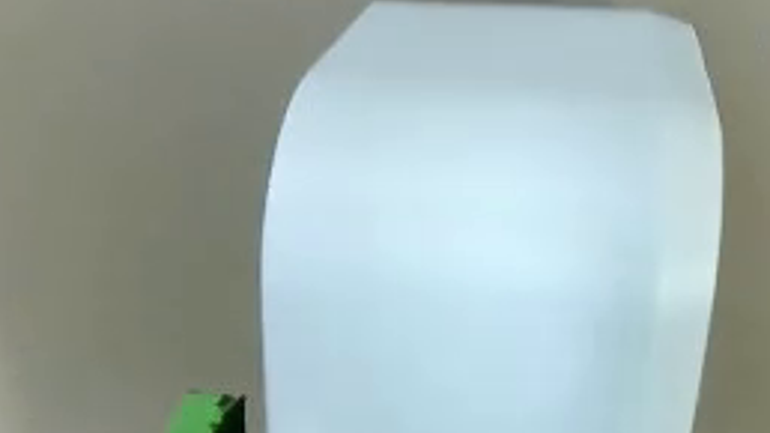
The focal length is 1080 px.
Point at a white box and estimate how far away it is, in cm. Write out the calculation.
Pixel: (496, 285)
Opposite edges: (264, 394), (696, 394)
Size in pixels = 696 - 264 = 432 px
Physical size: about 4.8 cm
Distance from the camera = focal length * physical size / size in pixels = 1080 * 4.8 / 432 = 12.0 cm
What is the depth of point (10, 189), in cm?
18.9
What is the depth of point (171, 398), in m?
0.201
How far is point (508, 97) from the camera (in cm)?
11.9
